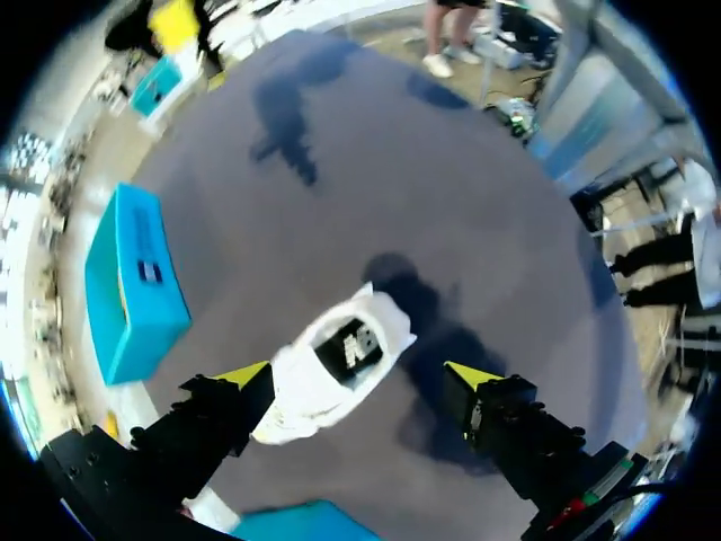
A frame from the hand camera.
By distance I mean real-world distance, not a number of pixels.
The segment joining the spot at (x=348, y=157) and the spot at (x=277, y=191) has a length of 12.6 cm.
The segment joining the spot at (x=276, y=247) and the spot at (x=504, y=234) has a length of 33.3 cm.
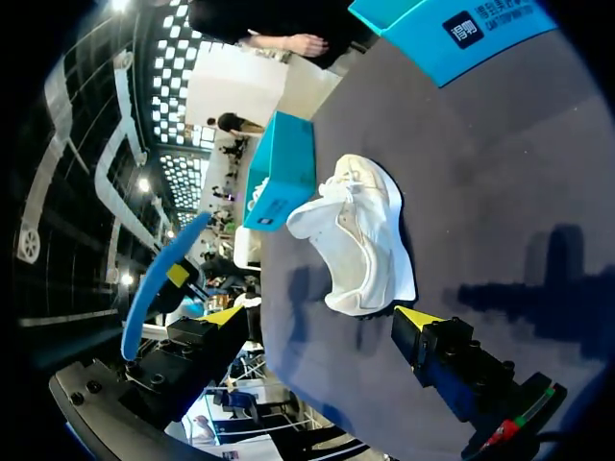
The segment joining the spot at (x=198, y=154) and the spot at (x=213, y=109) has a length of 277.9 cm.
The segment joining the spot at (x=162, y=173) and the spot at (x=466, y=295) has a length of 899.1 cm.
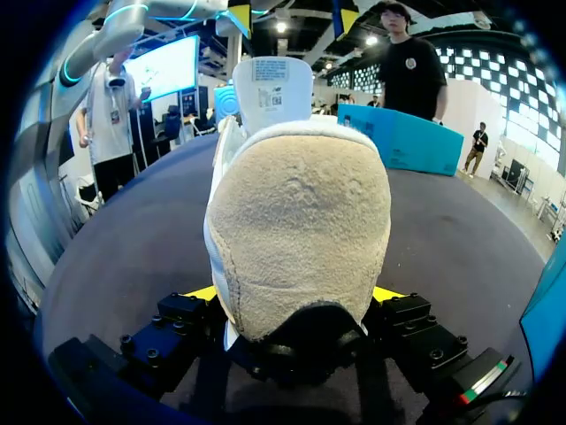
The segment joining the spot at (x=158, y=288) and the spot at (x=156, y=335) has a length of 10.6 cm.
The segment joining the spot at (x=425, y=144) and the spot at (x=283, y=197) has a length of 47.8 cm.
